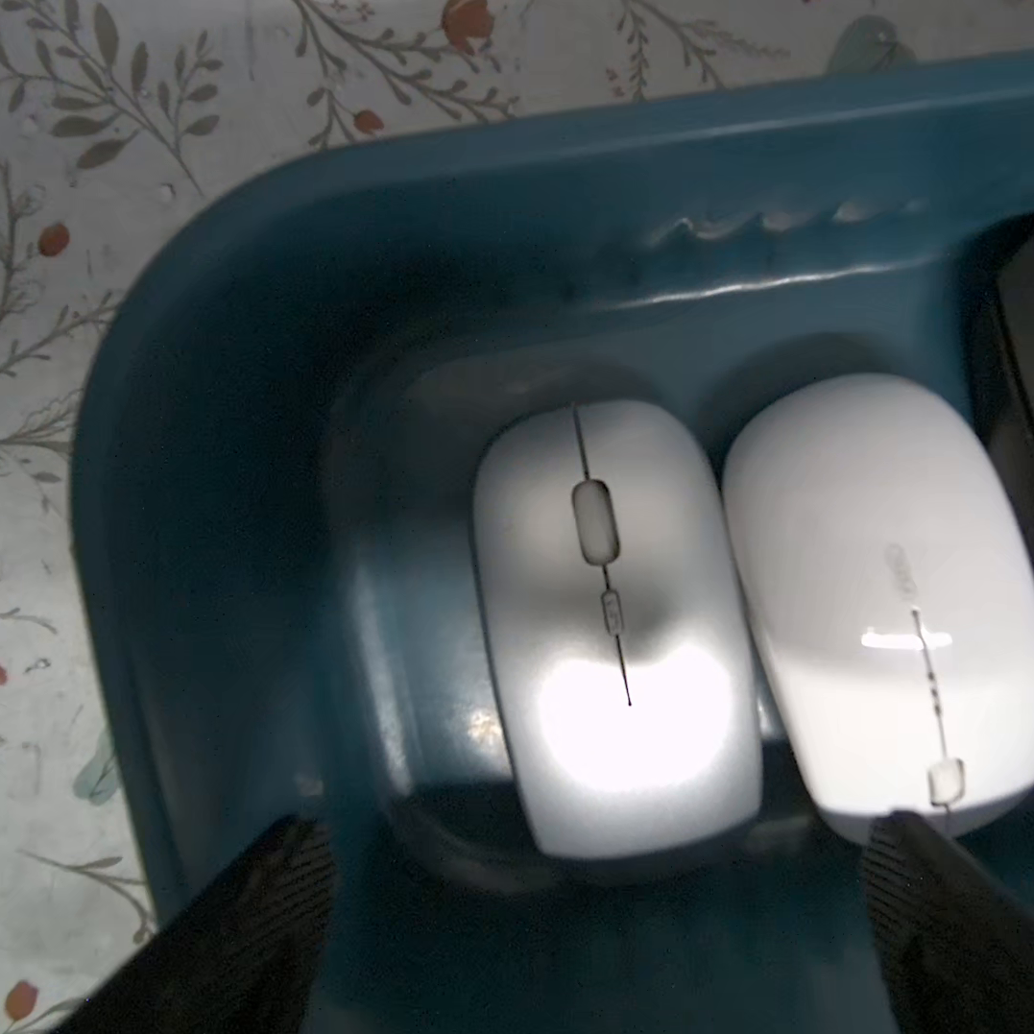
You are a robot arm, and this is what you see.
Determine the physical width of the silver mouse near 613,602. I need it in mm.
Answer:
55
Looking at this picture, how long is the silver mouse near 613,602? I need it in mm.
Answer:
97
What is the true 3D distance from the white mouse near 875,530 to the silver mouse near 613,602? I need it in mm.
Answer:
55
